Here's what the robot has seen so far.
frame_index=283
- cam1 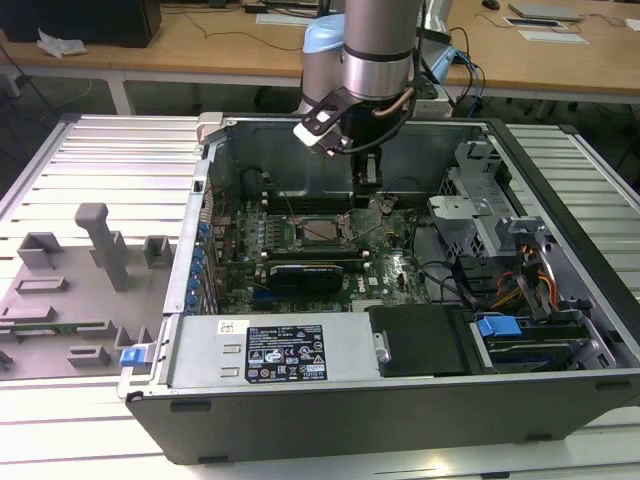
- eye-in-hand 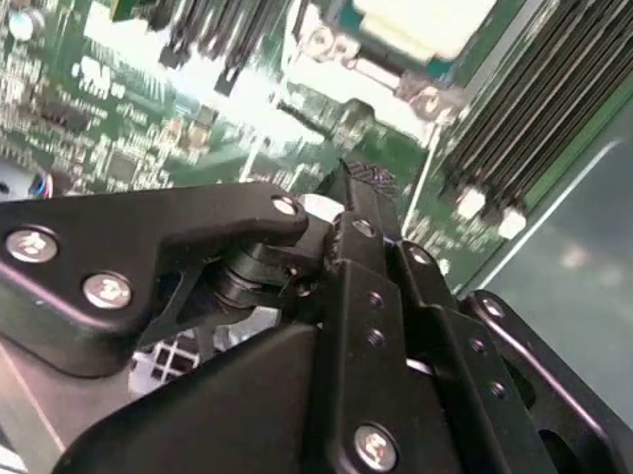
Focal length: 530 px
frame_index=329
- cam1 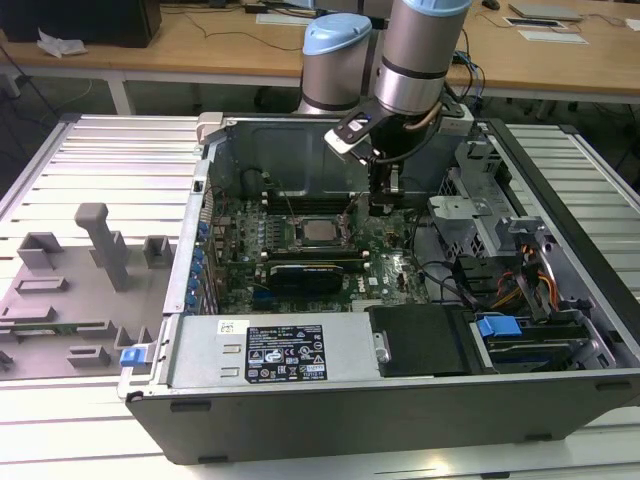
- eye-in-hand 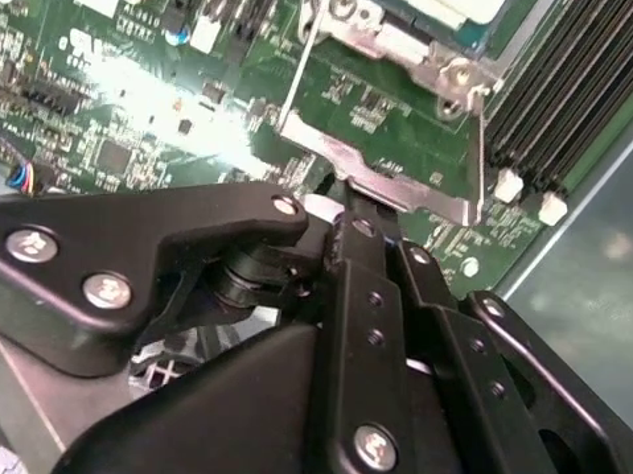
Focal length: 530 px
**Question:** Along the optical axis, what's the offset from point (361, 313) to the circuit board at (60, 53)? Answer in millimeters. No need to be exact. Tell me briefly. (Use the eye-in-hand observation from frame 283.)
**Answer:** 106 mm more distance.

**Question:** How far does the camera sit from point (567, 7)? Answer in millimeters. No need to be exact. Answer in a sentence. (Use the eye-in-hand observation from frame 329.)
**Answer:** It's roughly 169 mm from the lens.

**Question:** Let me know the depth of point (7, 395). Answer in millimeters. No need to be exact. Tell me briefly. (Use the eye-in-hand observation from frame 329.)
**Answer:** Maybe 66 mm.

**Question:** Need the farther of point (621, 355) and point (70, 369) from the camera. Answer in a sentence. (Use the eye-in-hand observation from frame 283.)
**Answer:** That's point (621, 355).

